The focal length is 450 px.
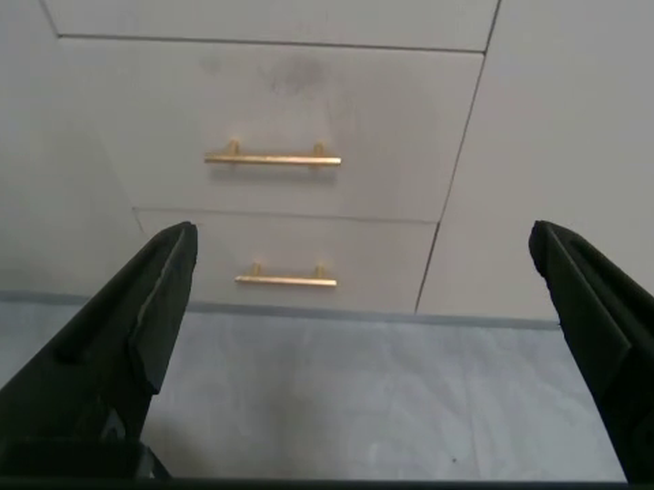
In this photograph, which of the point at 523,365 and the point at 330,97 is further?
the point at 523,365

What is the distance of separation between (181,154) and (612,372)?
1.645ft

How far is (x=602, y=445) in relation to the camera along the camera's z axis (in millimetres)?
633

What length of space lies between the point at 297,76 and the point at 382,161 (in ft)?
0.449

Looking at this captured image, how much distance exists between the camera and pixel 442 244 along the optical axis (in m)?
0.613

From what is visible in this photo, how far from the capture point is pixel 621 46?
1.284ft

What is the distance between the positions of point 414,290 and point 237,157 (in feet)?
1.178

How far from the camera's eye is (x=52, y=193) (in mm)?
585

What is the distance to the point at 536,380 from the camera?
687 millimetres

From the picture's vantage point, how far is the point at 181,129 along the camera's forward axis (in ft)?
1.610

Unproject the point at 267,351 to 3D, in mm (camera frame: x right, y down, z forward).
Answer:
(-96, 173, 725)

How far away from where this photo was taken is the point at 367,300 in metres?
0.735

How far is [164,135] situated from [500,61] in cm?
35.8

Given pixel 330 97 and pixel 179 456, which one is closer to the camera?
pixel 330 97

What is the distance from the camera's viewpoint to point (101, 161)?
53.6 centimetres

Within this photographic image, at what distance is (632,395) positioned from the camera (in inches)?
3.30

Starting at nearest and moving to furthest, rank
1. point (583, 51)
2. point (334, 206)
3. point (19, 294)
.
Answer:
point (583, 51) → point (334, 206) → point (19, 294)

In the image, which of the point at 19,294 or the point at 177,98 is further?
the point at 19,294

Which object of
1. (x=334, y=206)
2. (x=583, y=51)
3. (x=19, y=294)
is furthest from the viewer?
(x=19, y=294)

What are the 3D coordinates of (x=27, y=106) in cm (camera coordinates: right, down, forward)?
(-32.3, -15.0, 48.1)

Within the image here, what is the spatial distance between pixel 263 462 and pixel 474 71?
0.565m

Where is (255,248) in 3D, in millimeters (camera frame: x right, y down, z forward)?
(-103, 4, 643)

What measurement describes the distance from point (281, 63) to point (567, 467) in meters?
0.644
